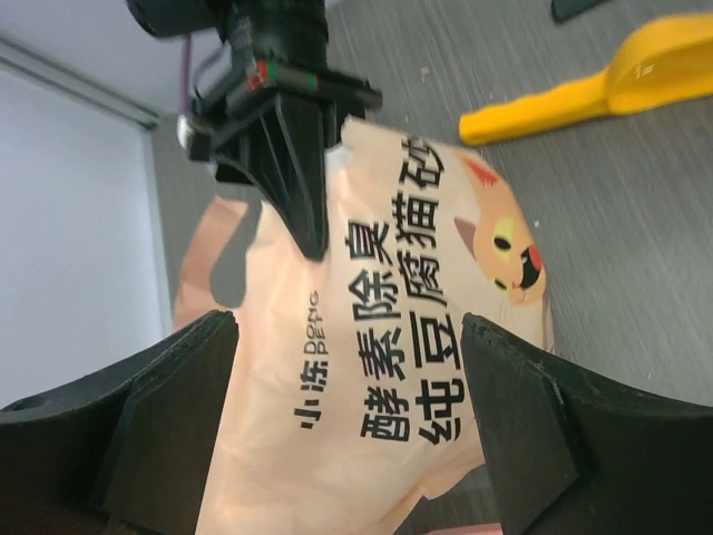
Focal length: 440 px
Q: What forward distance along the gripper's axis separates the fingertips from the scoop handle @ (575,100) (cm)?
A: 21 centimetres
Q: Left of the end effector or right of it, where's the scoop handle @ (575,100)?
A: right
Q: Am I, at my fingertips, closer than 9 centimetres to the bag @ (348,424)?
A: yes
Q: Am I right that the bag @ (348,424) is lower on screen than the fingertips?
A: yes
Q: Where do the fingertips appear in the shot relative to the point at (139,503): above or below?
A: above
